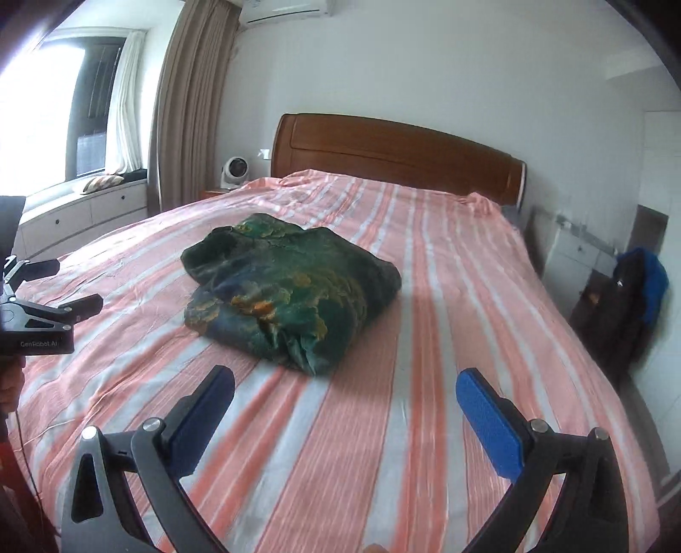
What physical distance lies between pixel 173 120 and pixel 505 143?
255.8 centimetres

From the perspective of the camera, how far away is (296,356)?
30.8cm

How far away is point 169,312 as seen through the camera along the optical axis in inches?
14.33

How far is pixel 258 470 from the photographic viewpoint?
0.197m

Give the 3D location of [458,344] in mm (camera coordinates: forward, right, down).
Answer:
(425, 205, 93)

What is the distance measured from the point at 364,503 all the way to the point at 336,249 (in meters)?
0.347

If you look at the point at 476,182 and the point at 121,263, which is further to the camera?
the point at 476,182

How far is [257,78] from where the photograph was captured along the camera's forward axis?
164.0 centimetres

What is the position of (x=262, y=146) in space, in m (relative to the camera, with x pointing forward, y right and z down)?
(1.908, -0.672, -1.231)

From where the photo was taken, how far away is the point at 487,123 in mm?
1385

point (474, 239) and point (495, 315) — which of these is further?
point (474, 239)

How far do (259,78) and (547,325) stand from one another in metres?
2.563

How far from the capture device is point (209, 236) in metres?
0.361

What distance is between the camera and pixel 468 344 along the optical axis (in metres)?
0.431

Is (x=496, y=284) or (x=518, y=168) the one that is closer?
(x=496, y=284)

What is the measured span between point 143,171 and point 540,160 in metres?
3.130

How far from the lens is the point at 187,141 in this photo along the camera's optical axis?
1672 mm
